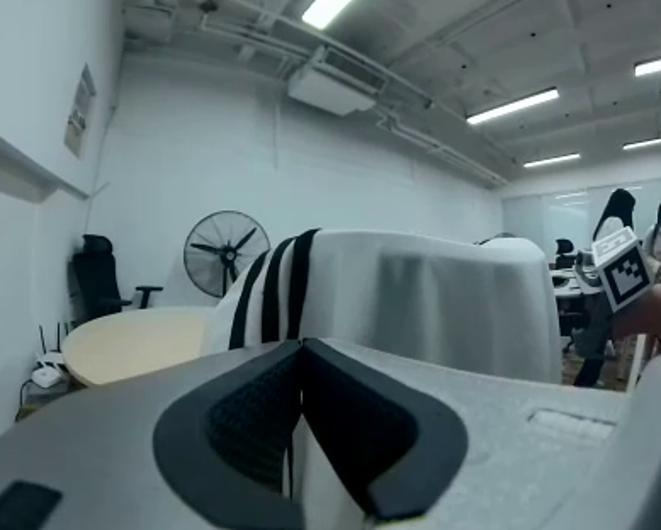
> The spot at pixel column 498, row 216 and the spot at pixel column 68, row 287: which of them is farther from the lens? Format: JSON
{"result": "spot at pixel column 498, row 216"}
> The spot at pixel column 196, row 102 closer than the spot at pixel column 439, row 95? Format: JSON
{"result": true}
> How far is the spot at pixel column 180, row 24 from me, looking through this camera (feet)? Format: JSON
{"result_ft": 4.8}
> distance from camera to the spot at pixel column 345, row 82 (feet)? Format: JSON
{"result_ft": 7.6}
